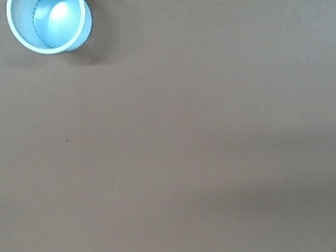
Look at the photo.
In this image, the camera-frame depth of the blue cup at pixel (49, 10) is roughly 49.8 centimeters.
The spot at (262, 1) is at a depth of 53.0 centimeters.
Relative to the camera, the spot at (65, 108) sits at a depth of 53.0 centimeters.
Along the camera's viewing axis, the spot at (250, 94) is 54.9 centimeters out.
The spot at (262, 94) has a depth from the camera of 55.0 centimeters.
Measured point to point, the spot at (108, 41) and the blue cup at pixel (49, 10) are 8.8 centimeters apart.
